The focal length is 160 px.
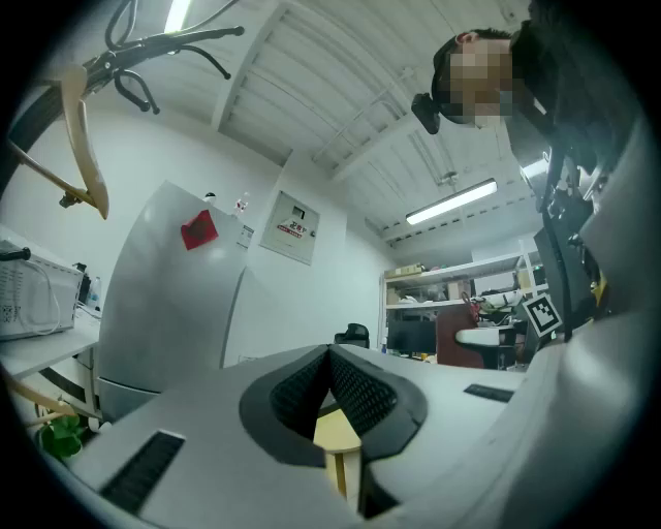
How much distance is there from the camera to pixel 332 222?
168.6 cm

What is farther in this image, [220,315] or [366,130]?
[366,130]

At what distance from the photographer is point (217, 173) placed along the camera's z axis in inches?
44.22

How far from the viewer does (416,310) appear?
249.6 cm

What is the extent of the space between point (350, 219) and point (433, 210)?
1162 mm

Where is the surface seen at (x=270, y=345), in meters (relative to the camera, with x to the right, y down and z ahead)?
(-0.431, 0.578, 1.005)

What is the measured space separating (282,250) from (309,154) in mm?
1310

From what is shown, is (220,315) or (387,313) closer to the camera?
(220,315)

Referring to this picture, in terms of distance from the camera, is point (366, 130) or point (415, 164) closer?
point (366, 130)

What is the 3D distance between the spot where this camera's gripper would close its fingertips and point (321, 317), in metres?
1.312

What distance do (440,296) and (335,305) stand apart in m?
1.934

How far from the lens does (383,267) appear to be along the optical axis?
2.733 metres

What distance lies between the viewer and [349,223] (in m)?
2.275

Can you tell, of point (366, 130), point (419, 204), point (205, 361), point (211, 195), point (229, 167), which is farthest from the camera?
point (419, 204)

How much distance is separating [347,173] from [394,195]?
88.4 cm

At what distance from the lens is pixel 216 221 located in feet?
2.017

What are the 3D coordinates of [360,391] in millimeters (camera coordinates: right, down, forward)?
(16, 67, 68)

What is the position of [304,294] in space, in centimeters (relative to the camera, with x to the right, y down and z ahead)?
(-21.8, 24.9, 128.3)

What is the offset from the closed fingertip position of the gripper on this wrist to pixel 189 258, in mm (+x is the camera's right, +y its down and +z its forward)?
(-588, -81, 403)

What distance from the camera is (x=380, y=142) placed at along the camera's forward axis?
4.146 feet

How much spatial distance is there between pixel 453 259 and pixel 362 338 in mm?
2811

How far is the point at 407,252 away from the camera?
2.979 meters

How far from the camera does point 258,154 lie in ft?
4.789

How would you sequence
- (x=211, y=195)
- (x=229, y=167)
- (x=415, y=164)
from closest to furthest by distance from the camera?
(x=211, y=195)
(x=229, y=167)
(x=415, y=164)

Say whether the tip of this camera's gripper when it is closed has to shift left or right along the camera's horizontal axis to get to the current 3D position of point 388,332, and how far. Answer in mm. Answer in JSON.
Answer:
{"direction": "right", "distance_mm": 765}

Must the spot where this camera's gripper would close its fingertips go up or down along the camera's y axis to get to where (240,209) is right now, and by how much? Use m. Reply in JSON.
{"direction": "up", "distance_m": 0.354}

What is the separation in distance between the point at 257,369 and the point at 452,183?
6.677 feet
